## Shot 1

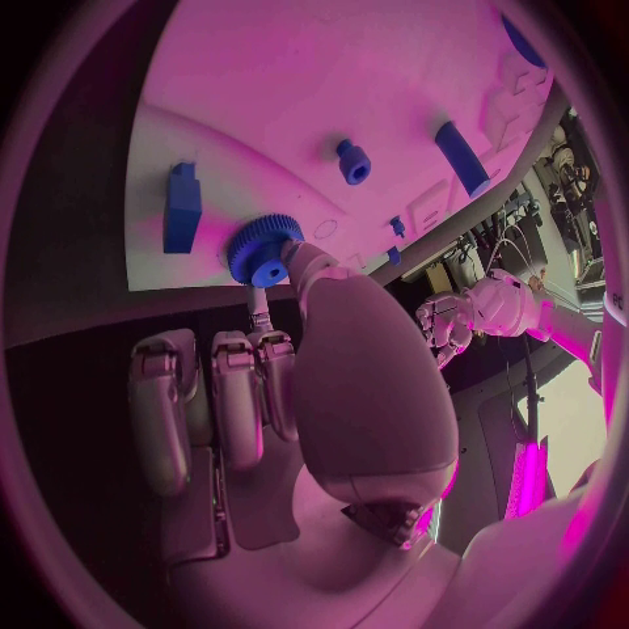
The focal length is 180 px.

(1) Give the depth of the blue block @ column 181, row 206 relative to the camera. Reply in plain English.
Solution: From where the picture was taken, the blue block @ column 181, row 206 is about 5.1 cm away.
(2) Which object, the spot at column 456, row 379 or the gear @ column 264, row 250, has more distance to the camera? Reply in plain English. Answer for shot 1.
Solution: Checking the spot at column 456, row 379 against the gear @ column 264, row 250, the farther from the camera turns out to be the spot at column 456, row 379.
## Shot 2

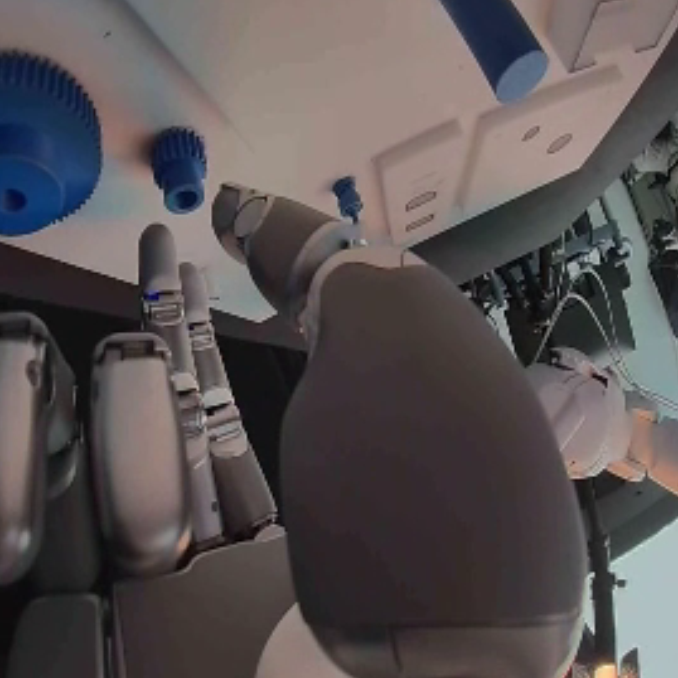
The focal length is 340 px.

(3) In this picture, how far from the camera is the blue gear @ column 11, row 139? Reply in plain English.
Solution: The distance from the camera to the blue gear @ column 11, row 139 is 6.0 cm.
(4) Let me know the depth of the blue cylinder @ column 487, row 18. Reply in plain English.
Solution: The z-distance from the camera to the blue cylinder @ column 487, row 18 is 7.5 cm.
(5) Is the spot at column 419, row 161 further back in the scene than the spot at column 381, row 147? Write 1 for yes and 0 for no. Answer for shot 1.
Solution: 1
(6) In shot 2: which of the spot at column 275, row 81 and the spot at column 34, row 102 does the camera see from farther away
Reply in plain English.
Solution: In terms of distance to the camera, between the spot at column 275, row 81 and the spot at column 34, row 102 the larger belongs to the spot at column 275, row 81.
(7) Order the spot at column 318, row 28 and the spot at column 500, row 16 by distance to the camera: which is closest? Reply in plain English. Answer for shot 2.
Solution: Of the two, the spot at column 318, row 28 and the spot at column 500, row 16, the one nearest the camera is the spot at column 500, row 16.
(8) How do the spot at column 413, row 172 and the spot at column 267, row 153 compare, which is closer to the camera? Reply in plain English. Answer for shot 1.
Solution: Of the spot at column 413, row 172 and the spot at column 267, row 153, the camera is closer to the spot at column 267, row 153.
